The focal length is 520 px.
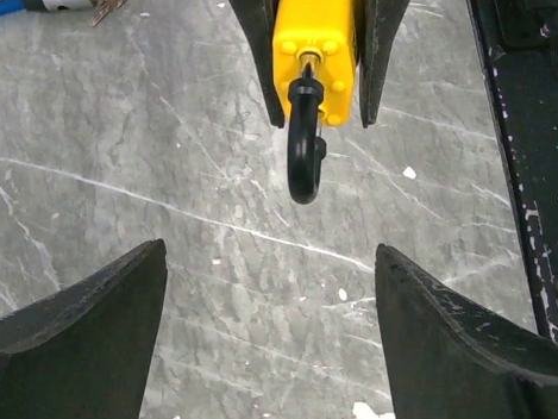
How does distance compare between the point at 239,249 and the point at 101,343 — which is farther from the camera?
the point at 239,249

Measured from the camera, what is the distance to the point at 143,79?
42.8 cm

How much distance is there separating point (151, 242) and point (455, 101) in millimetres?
326

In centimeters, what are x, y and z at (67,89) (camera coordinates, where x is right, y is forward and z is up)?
(-17.7, 42.9, 10.0)

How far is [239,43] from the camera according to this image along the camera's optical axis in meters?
0.433

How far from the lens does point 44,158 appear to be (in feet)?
1.355

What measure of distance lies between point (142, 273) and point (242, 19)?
87 millimetres

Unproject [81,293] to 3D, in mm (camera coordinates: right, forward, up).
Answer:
(-39, 103, -17)

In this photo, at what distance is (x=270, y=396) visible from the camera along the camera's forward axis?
14.01 inches

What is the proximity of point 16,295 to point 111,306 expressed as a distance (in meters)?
0.325

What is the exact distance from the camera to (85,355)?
9.2 centimetres

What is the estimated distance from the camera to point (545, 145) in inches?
15.44

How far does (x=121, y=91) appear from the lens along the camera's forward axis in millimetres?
426

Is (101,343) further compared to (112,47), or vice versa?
(112,47)

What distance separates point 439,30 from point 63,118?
1.057 feet

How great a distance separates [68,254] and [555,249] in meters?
0.362

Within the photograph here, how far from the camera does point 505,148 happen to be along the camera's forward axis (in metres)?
0.398

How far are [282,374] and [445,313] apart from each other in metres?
0.285

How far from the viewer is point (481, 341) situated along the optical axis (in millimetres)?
80

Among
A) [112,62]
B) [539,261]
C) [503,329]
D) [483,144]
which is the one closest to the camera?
[503,329]

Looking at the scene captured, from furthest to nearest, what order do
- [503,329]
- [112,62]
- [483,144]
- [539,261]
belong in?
1. [112,62]
2. [483,144]
3. [539,261]
4. [503,329]

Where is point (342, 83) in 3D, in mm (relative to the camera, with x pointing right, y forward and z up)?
(20, 164, 41)

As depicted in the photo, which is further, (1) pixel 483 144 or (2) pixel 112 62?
(2) pixel 112 62
